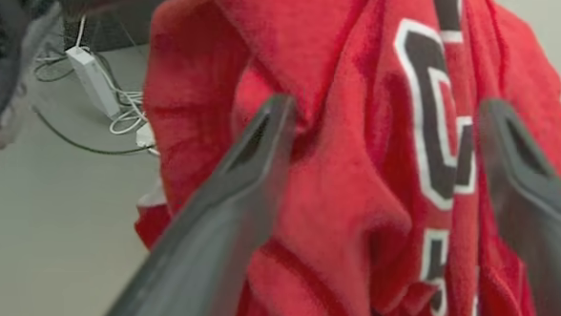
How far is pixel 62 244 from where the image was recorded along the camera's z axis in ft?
3.342

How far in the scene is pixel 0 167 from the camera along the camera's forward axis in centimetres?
124.8

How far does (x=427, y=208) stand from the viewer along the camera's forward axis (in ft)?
0.302

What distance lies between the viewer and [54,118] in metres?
1.486

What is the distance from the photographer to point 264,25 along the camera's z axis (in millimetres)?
100

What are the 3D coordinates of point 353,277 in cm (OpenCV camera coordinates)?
(1.4, 2.3, 9.6)

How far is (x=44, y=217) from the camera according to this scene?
1.092 m

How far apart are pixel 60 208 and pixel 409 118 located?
1.134 metres

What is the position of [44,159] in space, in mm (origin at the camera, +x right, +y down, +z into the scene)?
(-560, -3, 1288)

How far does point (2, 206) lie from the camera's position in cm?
111.8

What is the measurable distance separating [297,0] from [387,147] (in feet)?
0.122

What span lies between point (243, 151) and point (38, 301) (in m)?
0.916

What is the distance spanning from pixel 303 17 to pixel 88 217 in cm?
107.8

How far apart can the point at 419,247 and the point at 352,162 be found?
0.074 feet

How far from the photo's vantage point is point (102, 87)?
4.623 ft

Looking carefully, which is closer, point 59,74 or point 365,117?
point 365,117

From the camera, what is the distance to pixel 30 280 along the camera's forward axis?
36.79 inches

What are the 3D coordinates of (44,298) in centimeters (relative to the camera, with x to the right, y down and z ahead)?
(-37.6, 22.3, 89.5)
